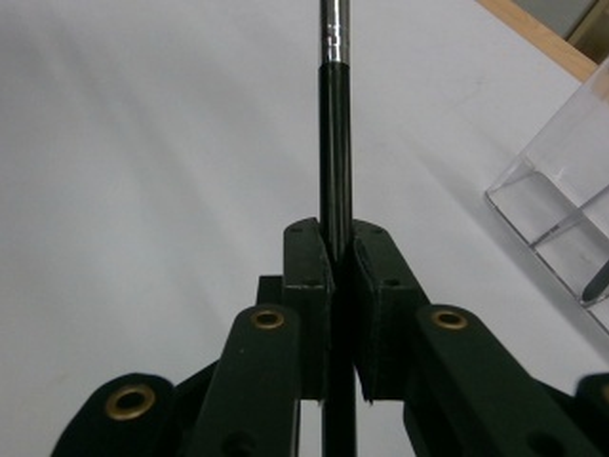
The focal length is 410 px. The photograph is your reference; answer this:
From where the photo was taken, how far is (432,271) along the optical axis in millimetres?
221

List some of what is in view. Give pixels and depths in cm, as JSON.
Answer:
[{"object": "brush handle", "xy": [335, 134], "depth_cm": 8.6}]

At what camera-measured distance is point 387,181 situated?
249mm

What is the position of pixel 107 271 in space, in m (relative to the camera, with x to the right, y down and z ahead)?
(-0.089, 0.019, 0.184)

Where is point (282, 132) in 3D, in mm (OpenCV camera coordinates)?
(-13, -59, 254)

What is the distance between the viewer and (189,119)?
24.4 cm

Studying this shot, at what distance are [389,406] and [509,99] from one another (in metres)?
0.258

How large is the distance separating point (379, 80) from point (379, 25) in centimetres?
7.4

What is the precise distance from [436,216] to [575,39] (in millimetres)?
1366

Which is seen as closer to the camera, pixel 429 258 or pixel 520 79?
pixel 429 258

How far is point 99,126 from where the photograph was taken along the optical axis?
0.227 metres

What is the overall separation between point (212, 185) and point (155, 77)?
0.092 m

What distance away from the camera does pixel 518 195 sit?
0.781 ft

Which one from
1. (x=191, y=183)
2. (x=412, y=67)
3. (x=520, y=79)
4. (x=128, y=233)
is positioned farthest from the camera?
(x=520, y=79)

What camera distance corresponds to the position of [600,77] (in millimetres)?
182

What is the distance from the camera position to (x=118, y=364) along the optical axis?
0.164 metres

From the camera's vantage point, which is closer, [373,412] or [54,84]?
[373,412]

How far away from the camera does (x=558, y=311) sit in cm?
22.3
